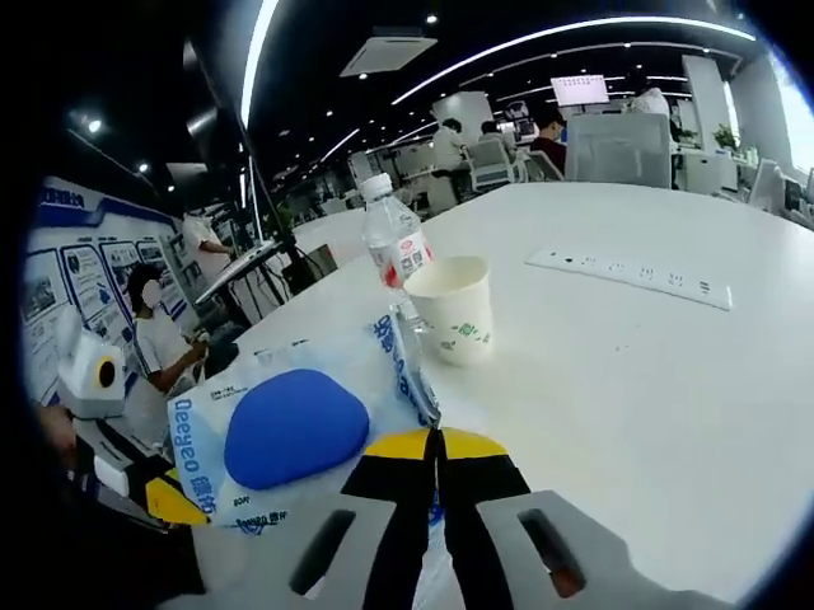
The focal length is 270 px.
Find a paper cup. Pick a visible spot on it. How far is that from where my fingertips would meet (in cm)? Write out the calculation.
Where the fingertips would meet: at (451, 420), depth ≈ 12.8 cm
Paper cup: at (445, 308), depth ≈ 21.2 cm
Ahead = object depth - fingertip depth = 21.2 - 12.8 = 8.4 cm
Right of the fingertips ≈ 0.2 cm
Down from the fingertips ≈ -5.7 cm
Distance = sqrt(ahead^2 + right^2 + down^2) = sqrt(8.4^2 + 0.2^2 + (-5.7)^2) = 10.2 cm
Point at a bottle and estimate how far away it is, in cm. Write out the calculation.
Pixel: (394, 235)
Edges: (367, 247), (420, 225)
Apparent size = sqrt((420 - 367)^2 + (247 - 225)^2) = 57 px
True size ≈ 6.0 cm
Depth = focal length * true size / apparent size = 270 * 6.0 / 57 = 28.4 cm
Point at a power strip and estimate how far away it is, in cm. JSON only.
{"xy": [637, 273], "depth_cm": 26.7}
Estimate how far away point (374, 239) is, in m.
0.268
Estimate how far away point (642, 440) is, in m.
0.124
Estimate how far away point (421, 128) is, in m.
4.700
